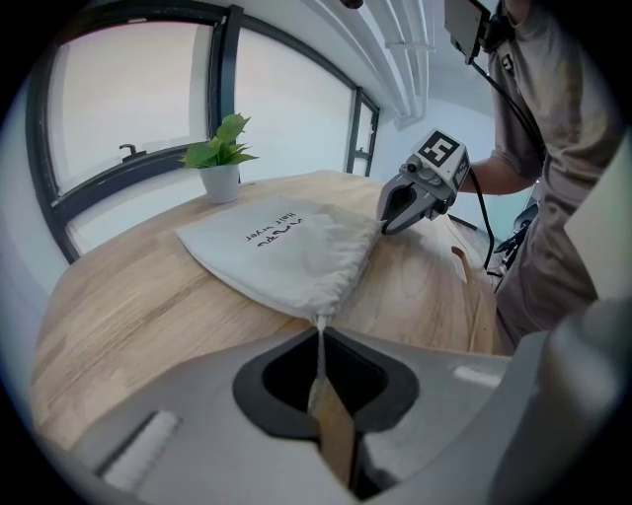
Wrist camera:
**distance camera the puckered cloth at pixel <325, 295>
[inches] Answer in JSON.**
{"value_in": 5.3}

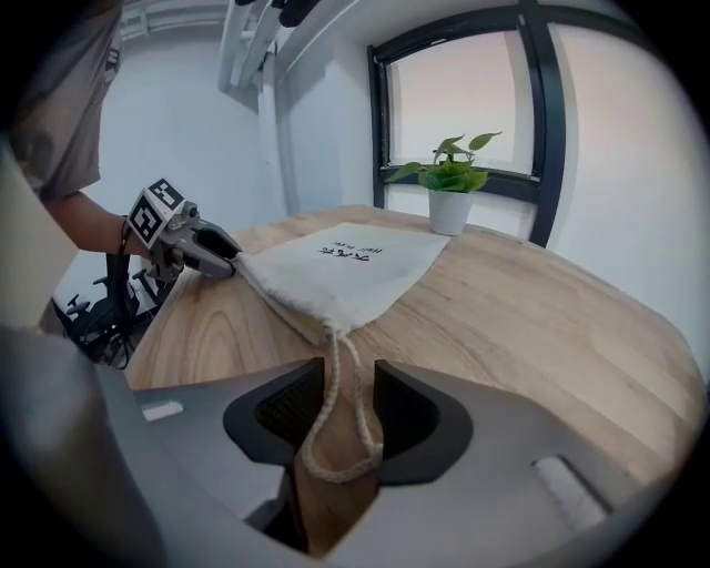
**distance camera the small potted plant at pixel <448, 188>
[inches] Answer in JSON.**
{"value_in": 11.2}

